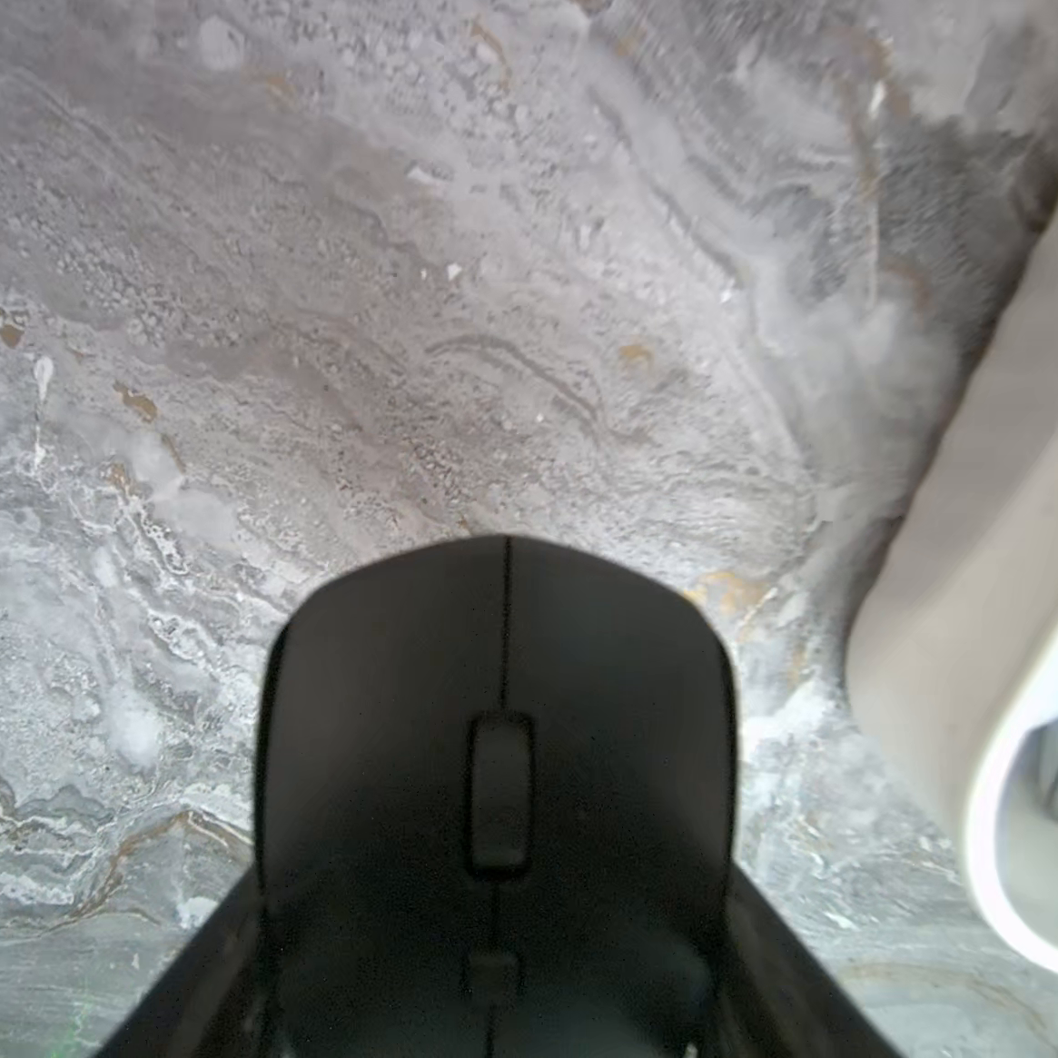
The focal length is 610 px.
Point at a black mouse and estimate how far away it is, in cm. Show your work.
Location: (457, 723)
Opposite edges: (255, 797), (734, 797)
Size in pixels = 734 - 255 = 479 px
True size ≈ 5.2 cm
Depth = focal length * true size / size in pixels = 610 * 5.2 / 479 = 6.6 cm
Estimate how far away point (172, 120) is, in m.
0.143
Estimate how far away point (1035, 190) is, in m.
0.155
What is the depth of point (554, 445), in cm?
16.6
